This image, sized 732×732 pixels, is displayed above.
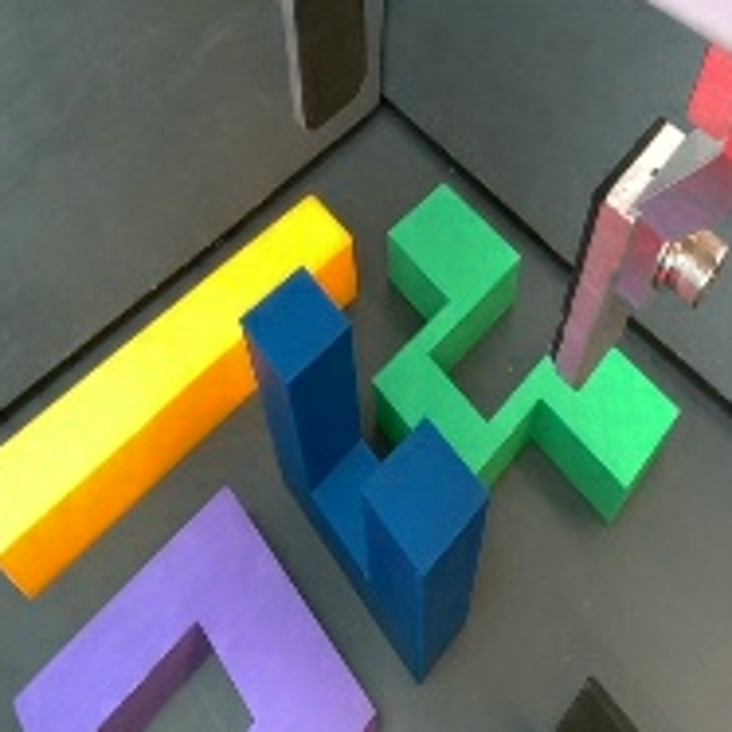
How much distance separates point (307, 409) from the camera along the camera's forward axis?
0.23 meters

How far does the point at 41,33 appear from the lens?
1.061 ft

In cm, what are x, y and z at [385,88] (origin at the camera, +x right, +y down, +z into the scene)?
(1.4, -14.8, 42.9)

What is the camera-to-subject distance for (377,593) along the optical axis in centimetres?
24.8

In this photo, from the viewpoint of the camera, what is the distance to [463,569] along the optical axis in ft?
0.71

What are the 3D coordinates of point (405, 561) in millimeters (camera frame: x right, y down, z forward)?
(12, 46, 193)

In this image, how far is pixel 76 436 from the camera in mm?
287

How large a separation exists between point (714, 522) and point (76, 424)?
304 millimetres

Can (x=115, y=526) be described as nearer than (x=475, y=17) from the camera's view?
Yes

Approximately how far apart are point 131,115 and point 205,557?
7.73 inches

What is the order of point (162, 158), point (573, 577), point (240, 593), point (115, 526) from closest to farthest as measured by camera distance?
point (240, 593), point (573, 577), point (115, 526), point (162, 158)

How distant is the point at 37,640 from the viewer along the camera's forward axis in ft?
0.94

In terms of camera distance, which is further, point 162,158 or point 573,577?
point 162,158

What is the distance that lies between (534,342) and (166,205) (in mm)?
220

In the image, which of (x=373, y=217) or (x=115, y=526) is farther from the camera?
(x=373, y=217)

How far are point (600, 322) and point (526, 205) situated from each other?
0.26 metres

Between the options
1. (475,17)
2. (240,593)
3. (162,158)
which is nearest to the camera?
(240,593)

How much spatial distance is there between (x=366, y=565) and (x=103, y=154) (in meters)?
0.23

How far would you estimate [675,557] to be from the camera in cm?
28.4

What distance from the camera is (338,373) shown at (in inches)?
9.39

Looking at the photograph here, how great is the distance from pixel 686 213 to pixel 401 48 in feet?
1.15

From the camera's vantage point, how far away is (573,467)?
0.30 metres

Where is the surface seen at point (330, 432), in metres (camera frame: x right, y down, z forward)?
(-0.014, 0.020, 0.255)
